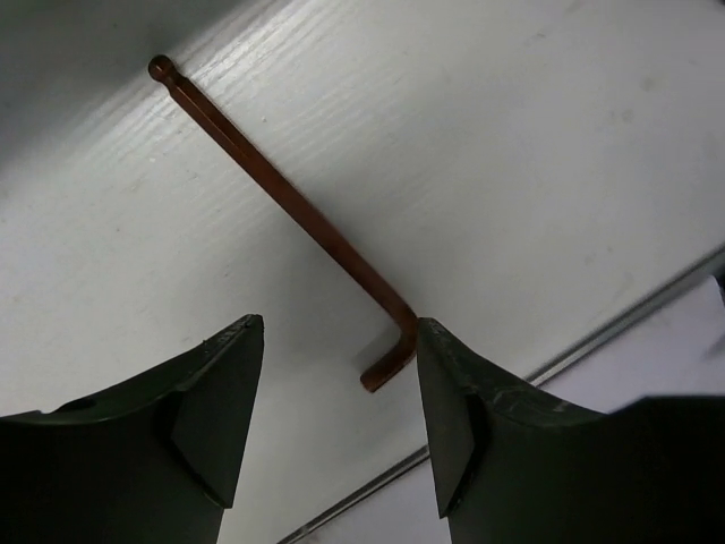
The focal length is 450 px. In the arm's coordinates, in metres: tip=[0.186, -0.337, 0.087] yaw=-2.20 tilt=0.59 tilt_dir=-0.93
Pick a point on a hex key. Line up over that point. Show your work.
Hex key: pixel (193, 101)
Where the gripper would land: (316, 267)
Offset right in the image ≈ -0.047 m
Offset up in the image ≈ 0.073 m
Image right, in the arm's axes = (cos(yaw), sin(yaw)) = (cos(-2.20), sin(-2.20)) = (-0.589, -0.808)
Image up, in the arm's axes = (-sin(yaw), cos(yaw)) = (0.808, -0.589)
Move = offset right × image right + offset up × image up = -0.047 × (-0.589, -0.808) + 0.073 × (0.808, -0.589) = (0.087, -0.005) m
Goal = tip + move = (0.186, -0.337) + (0.087, -0.005) = (0.273, -0.342) m
Length of the move = √(0.087² + (-0.005)²) = 0.087 m
Lined up already (within 0.02 m)? 0.087 ≥ 0.02, so no
